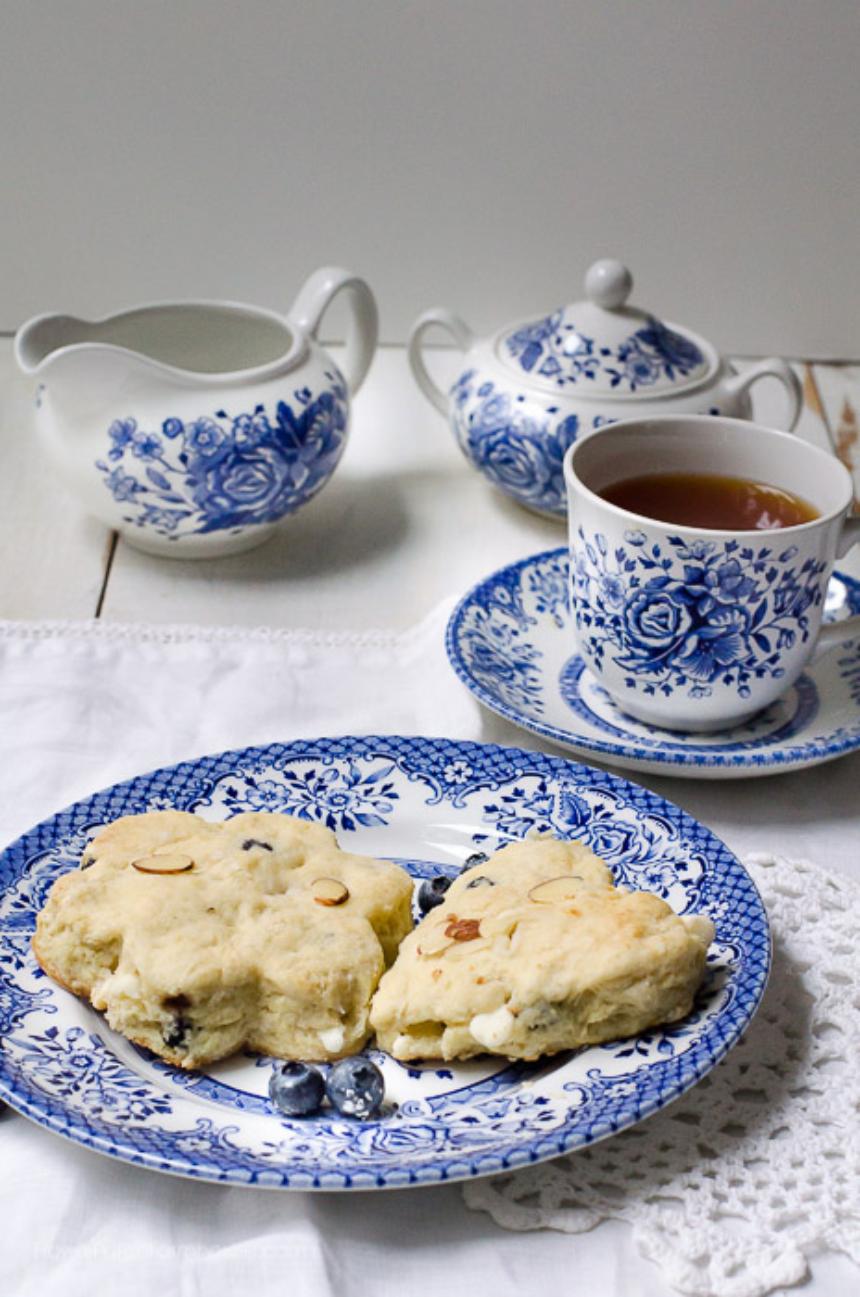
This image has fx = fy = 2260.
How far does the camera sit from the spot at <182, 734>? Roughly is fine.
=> around 0.69 m
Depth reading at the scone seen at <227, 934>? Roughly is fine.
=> around 0.56 m
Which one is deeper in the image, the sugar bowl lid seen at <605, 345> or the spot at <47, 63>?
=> the spot at <47, 63>
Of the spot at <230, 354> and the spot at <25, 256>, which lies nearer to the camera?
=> the spot at <230, 354>
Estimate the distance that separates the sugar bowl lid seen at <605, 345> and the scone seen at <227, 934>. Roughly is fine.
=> around 0.32 m
